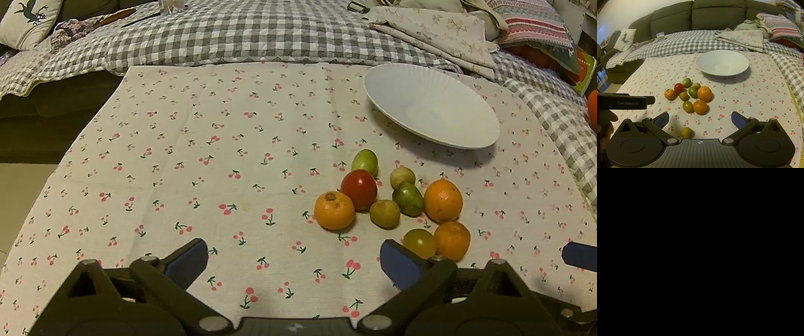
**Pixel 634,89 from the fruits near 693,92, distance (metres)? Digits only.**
0.302

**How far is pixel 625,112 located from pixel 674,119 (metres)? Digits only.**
0.213

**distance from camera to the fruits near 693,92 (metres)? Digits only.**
0.287

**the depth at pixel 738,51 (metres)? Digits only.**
0.450

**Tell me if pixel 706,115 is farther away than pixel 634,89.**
nope

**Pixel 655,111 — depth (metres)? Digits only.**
0.272

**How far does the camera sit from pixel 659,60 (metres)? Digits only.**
0.557

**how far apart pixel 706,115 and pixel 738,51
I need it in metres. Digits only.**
0.383

